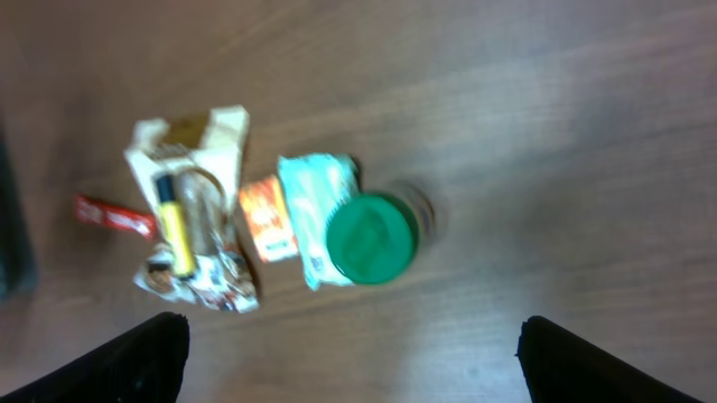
If the green-lidded jar is pushed straight away from the orange packet at (262,202), which way does the green-lidded jar slide in the image, right or left?
right
Which way would you flick the orange packet at (262,202), left or right from the camera's view, to widen its gap to the green-lidded jar?
left
